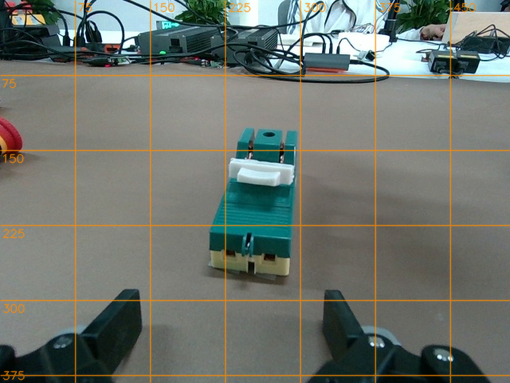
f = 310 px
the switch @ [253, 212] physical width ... 43 millimeters
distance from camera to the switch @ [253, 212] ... 174 millimeters
